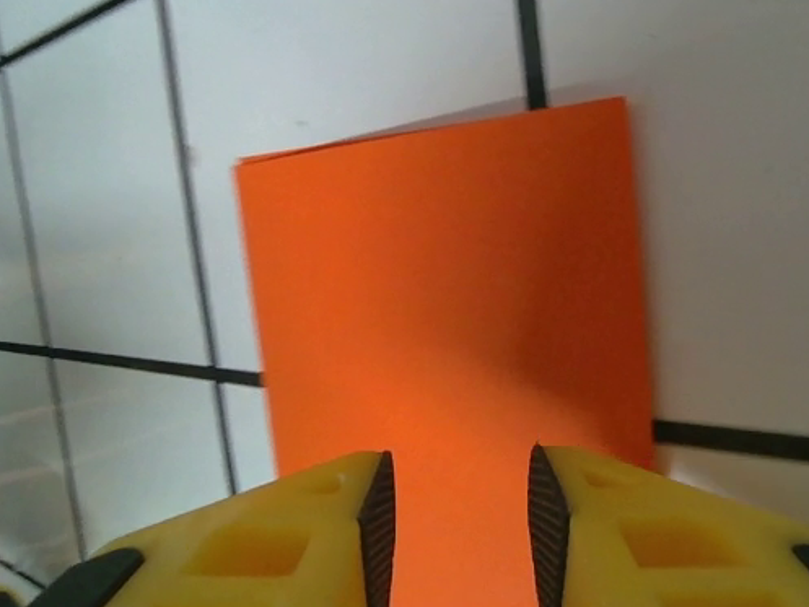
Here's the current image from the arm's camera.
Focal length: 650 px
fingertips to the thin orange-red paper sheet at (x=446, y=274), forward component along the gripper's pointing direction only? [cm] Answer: 3 cm
